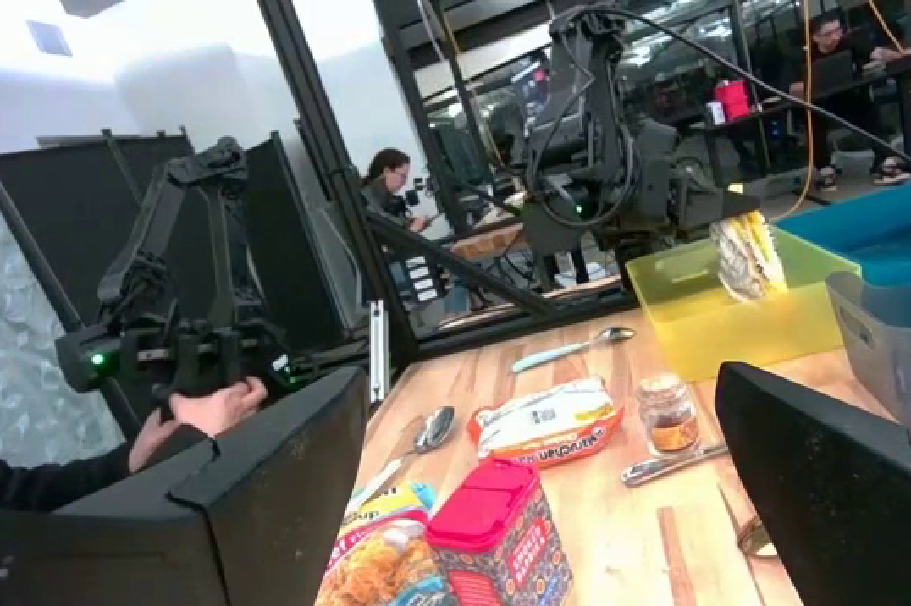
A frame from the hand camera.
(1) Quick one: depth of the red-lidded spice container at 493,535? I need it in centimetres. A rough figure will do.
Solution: The depth is 28cm.
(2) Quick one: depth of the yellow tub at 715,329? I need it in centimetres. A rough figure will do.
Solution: The depth is 50cm.
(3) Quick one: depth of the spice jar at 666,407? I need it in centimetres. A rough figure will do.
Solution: The depth is 41cm.
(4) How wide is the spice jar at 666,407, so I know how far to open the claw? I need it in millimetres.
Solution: Probably around 40mm.
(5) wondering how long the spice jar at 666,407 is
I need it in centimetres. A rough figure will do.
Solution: It measures roughly 6cm.
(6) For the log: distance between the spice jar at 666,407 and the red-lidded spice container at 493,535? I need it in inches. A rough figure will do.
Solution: About 7in, straight-line.
